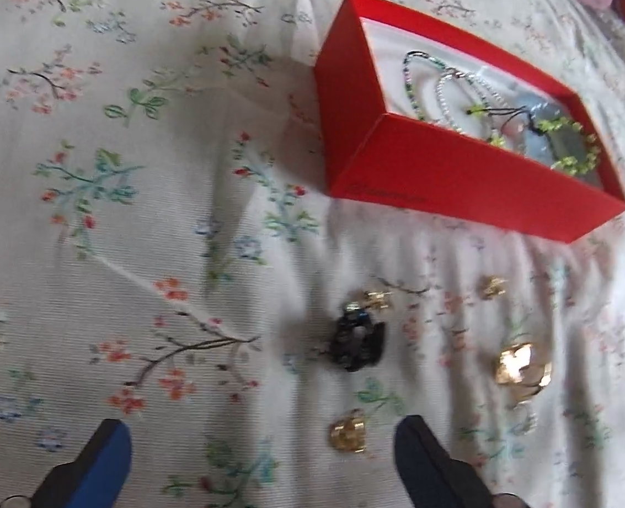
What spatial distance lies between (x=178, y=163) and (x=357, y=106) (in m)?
0.077

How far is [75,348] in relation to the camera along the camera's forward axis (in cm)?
12.0

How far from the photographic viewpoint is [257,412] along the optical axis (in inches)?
5.26

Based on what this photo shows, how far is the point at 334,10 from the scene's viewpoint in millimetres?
243

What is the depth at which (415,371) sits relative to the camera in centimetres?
16.3

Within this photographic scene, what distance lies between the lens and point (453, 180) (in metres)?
0.175

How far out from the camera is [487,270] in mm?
197

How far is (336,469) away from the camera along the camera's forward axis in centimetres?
13.5

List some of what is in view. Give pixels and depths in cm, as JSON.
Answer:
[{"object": "black hair clip", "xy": [356, 343], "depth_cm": 15.1}, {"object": "small gold earring", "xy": [348, 437], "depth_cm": 14.3}, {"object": "floral bedsheet", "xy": [44, 213], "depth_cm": 13.5}]

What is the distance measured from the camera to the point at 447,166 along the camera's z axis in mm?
165

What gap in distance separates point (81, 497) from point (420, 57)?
22.8cm

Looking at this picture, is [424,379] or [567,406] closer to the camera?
[424,379]

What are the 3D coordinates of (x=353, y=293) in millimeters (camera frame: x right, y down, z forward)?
(17, 16, 168)

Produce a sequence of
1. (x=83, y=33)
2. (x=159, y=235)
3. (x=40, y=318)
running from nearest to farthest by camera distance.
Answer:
(x=40, y=318)
(x=159, y=235)
(x=83, y=33)

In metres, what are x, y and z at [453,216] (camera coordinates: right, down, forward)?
(0.074, -0.021, 0.202)

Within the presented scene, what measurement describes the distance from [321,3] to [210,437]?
268 millimetres

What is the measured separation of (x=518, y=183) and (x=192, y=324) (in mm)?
159
